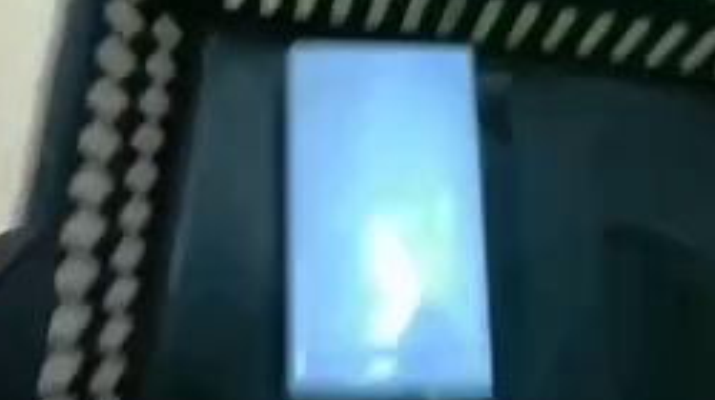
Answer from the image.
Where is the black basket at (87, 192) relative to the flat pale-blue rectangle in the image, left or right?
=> Left.
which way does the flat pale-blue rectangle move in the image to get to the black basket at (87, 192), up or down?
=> Up.
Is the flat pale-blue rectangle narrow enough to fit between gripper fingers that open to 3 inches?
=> Yes.
